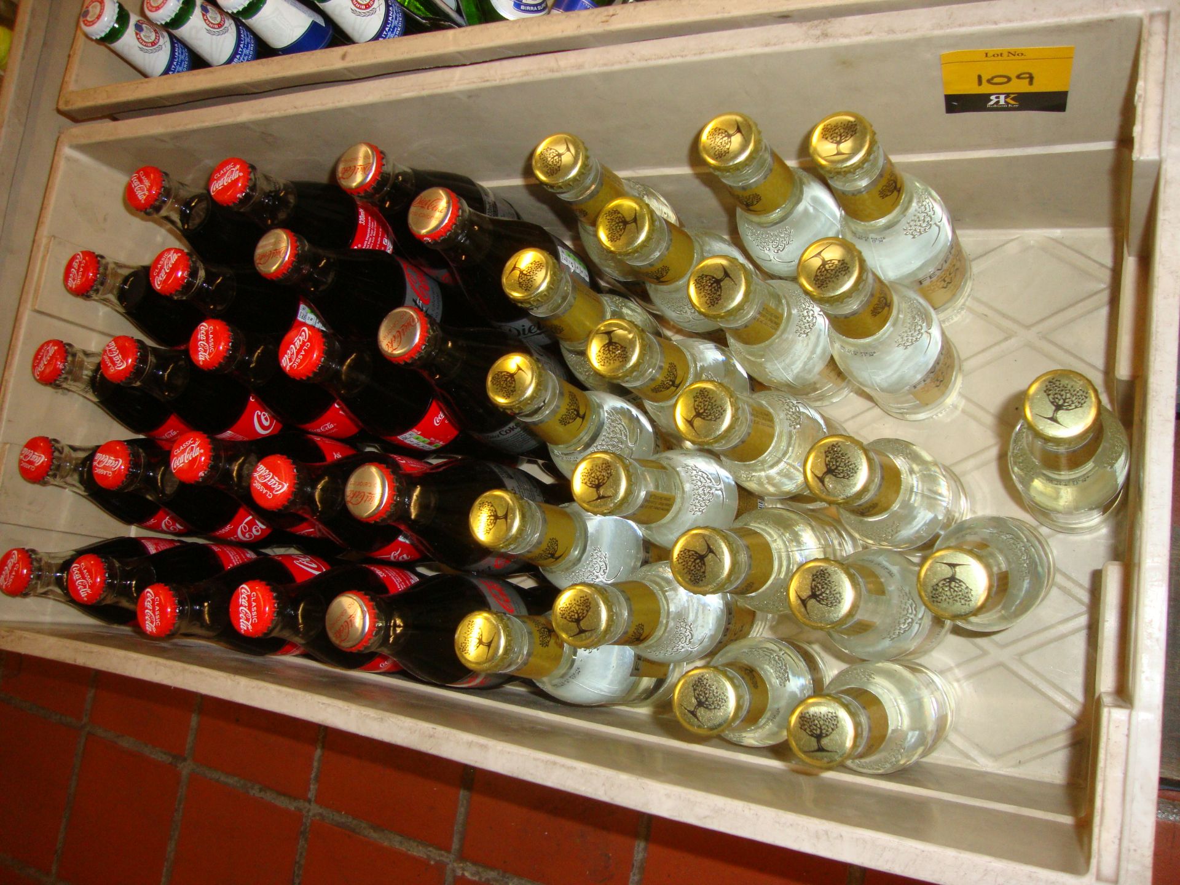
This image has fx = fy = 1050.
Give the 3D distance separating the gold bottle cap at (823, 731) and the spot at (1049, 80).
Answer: 28.7 centimeters
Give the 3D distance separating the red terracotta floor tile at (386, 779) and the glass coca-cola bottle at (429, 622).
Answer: 30.0 centimeters
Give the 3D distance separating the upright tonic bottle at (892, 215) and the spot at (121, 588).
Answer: 49.5 centimeters
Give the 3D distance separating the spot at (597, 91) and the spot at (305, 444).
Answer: 30.0 centimeters
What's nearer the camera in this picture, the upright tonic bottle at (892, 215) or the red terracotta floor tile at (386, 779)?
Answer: the upright tonic bottle
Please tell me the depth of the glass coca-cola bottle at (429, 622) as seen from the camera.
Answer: 57.6 centimeters
